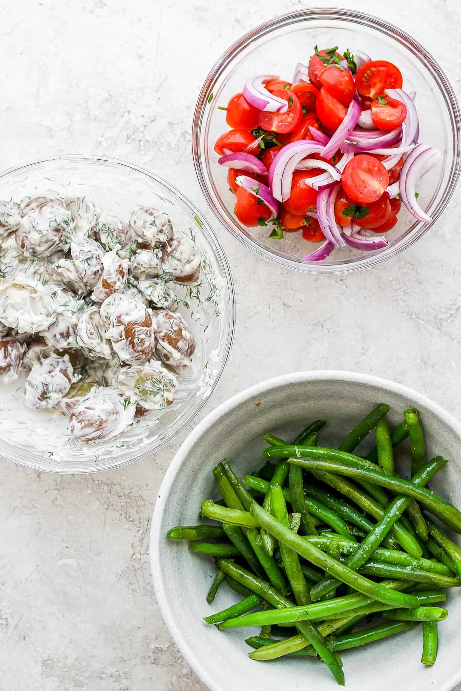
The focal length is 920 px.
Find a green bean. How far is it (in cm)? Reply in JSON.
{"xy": [327, 561], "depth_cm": 48.6}
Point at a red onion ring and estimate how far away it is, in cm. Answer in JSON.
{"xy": [343, 129], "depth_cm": 54.1}
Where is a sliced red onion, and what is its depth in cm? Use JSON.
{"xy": [414, 175], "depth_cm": 56.3}
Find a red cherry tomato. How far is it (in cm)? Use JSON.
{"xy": [365, 179], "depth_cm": 53.9}
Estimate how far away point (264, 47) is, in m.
0.598
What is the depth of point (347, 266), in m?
0.585
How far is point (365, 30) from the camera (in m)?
0.593
